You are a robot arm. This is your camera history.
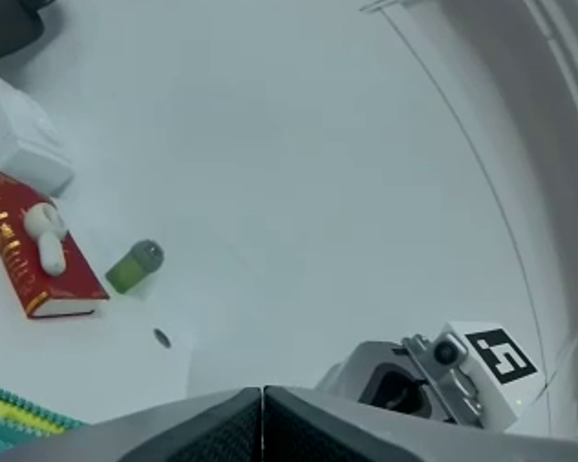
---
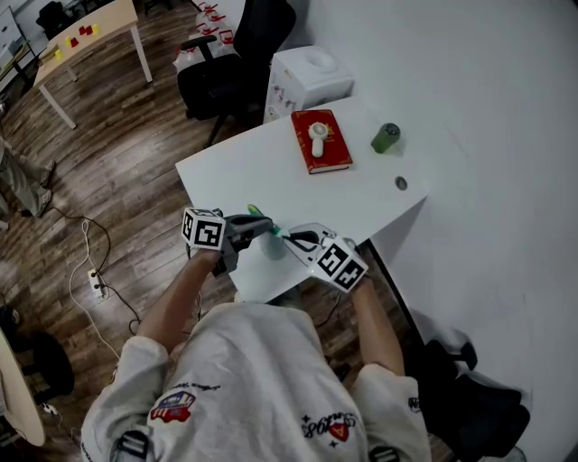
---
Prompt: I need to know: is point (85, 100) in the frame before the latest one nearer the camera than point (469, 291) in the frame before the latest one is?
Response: Yes

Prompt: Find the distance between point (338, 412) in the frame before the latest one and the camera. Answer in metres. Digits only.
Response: 0.083

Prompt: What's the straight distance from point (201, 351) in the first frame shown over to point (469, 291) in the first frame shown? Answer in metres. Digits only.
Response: 1.145

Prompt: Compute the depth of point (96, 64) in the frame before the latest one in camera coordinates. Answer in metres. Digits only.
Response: 0.725

